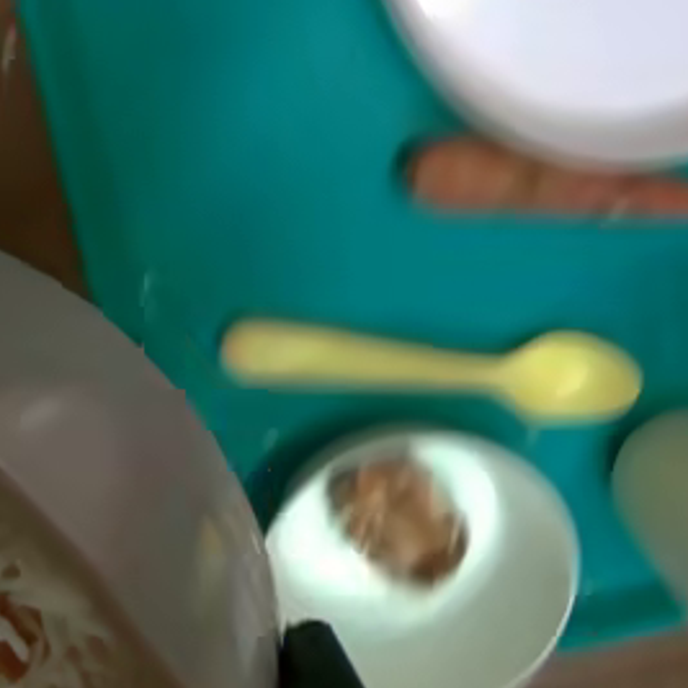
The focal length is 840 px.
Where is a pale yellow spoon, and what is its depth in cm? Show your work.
Position in the image: (568, 380)
Opposite edges: (224, 365), (639, 382)
Apparent size = sqrt((639 - 224)^2 + (382 - 365)^2) = 415 px
Actual size ≈ 15.9 cm
Depth = focal length * actual size / apparent size = 840 * 15.9 / 415 = 32.2 cm
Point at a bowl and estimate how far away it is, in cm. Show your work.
Position in the image: (449, 642)
Opposite edges: (325, 457), (534, 671)
Apparent size = sqrt((534 - 325)^2 + (671 - 457)^2) = 299 px
Actual size ≈ 11.6 cm
Depth = focal length * actual size / apparent size = 840 * 11.6 / 299 = 32.6 cm
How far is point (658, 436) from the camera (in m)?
0.33
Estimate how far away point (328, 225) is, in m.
0.31
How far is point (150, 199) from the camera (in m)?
0.30
